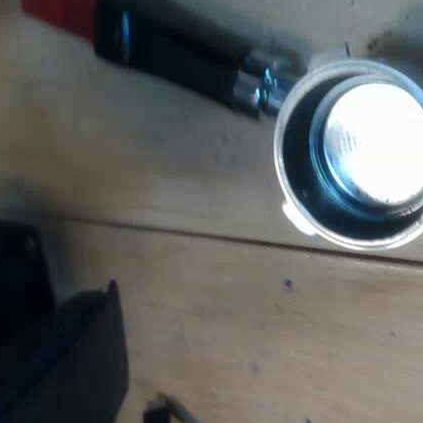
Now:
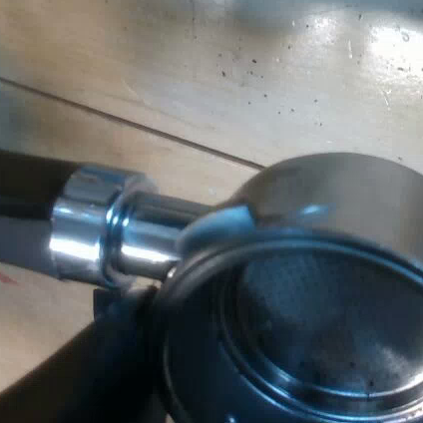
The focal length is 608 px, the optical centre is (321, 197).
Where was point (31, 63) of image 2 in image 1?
[68, 193]
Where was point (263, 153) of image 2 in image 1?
[260, 227]
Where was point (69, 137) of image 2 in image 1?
[103, 255]
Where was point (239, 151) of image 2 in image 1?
[240, 231]
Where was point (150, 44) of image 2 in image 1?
[153, 148]
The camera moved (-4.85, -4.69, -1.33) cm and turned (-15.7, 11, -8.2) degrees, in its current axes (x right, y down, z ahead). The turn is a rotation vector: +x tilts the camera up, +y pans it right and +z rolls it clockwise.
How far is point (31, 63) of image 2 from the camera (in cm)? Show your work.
Match in image 1: (68, 193)
Lens distortion: small
Corrected for the turn = (68, 193) rotated by (15.7, -11, 8.2) degrees = (-85, -41)
Shift in x = -85 − 31 = -116 px
Pixels from centre = -85 − 321 = -406 px
Depth = (focal length × move right − pixels from centre × move ahead) ÷ shift = (608 × (-4.85) − (-406) × (-1.33)) ÷ (-116) = (-2948.8 − 539.98) ÷ (-116) = -3488.78 ÷ (-116) = 30.1 cm
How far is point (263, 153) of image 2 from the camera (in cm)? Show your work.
Match in image 1: (260, 227)
Lens distortion: small
Corrected for the turn = (260, 227) rotated by (15.7, -11, 8.2) degrees = (143, 37)
Shift in x = 143 − 263 = -120 px
Pixels from centre = 143 − 321 = -178 px
Depth = (focal length × move right − pixels from centre × move ahead) ÷ shift = (608 × (-4.85) − (-178) × (-1.33)) ÷ (-120) = (-2948.8 − 236.74) ÷ (-120) = -3185.54 ÷ (-120) = 26.5 cm
